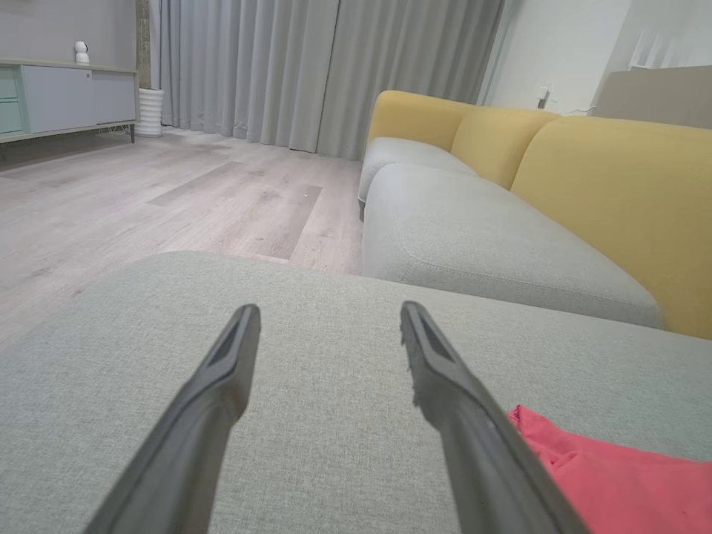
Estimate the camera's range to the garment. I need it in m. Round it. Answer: 0.2
